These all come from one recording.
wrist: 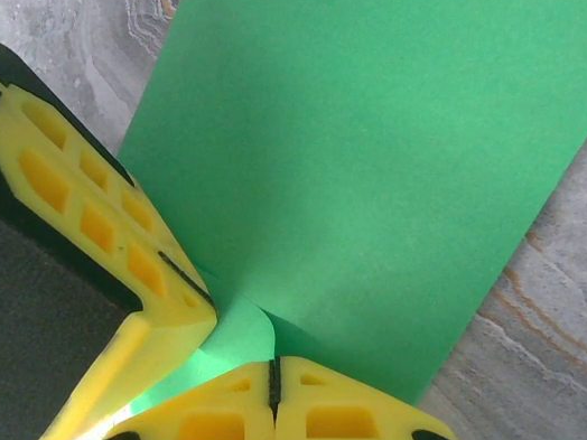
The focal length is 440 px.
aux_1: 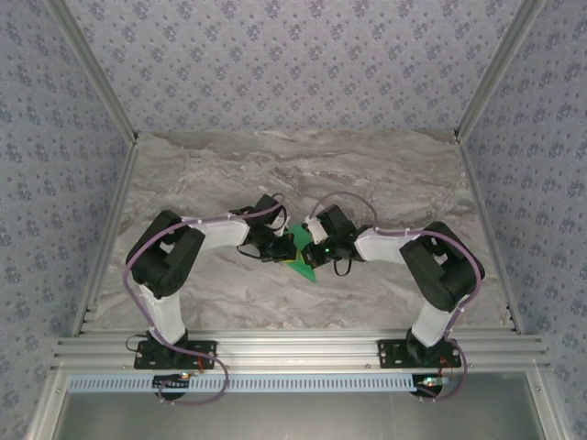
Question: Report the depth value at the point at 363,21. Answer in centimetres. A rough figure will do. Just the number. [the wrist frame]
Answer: 9

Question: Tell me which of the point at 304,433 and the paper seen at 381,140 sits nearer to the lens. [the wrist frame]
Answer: point at 304,433

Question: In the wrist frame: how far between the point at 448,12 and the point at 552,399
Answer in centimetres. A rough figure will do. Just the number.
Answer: 7

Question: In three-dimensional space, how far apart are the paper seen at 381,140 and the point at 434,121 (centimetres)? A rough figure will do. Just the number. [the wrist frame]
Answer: 1

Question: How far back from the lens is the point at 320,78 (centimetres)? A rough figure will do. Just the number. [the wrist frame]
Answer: 9

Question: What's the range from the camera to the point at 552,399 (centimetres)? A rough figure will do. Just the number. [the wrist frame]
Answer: 8

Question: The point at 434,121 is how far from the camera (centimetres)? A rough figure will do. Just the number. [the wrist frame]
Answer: 8

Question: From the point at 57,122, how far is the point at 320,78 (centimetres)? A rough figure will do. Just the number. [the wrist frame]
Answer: 5

